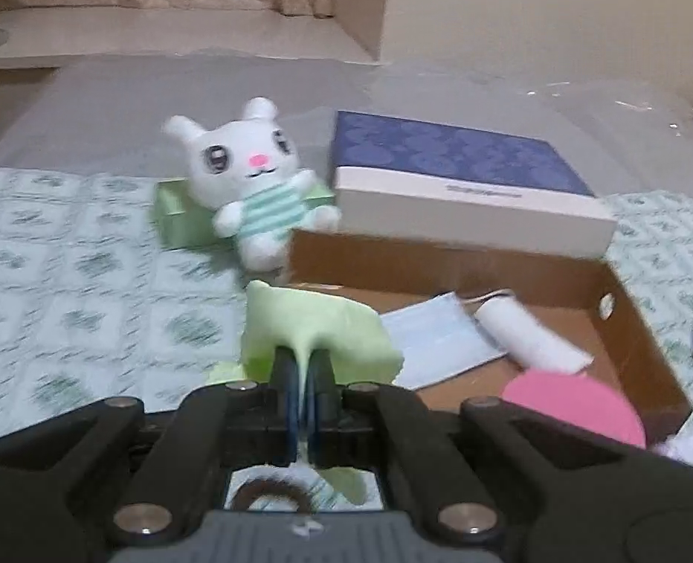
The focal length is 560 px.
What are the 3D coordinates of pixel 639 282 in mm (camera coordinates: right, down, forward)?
(370, 9, 630)

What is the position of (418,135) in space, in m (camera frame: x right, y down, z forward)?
(0.105, -0.209, 0.780)

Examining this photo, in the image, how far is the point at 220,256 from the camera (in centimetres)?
56.8

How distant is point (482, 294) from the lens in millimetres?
560

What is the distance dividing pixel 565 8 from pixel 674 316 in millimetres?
1134

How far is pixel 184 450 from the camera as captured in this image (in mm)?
79

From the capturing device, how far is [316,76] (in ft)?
3.71

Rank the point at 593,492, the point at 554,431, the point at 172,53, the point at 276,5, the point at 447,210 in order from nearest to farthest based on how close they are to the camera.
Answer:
the point at 593,492, the point at 554,431, the point at 447,210, the point at 172,53, the point at 276,5

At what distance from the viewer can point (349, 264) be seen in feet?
1.75

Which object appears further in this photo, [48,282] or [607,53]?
[607,53]

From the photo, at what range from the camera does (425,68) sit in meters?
1.33

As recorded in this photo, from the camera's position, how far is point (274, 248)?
0.51 m

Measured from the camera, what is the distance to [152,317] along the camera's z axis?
474mm

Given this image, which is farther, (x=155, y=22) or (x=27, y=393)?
(x=155, y=22)

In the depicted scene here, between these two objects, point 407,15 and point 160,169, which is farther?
point 407,15

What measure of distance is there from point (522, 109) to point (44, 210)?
0.99 m

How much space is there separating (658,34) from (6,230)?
180.2cm

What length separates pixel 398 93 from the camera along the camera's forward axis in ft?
3.64

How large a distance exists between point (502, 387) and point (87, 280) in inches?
15.55

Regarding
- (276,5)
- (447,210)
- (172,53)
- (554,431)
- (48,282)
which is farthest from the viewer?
(276,5)

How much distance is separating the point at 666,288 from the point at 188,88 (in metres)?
0.88

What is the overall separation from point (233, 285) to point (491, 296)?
0.26 meters

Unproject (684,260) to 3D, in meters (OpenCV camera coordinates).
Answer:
(0.488, -0.018, 0.692)
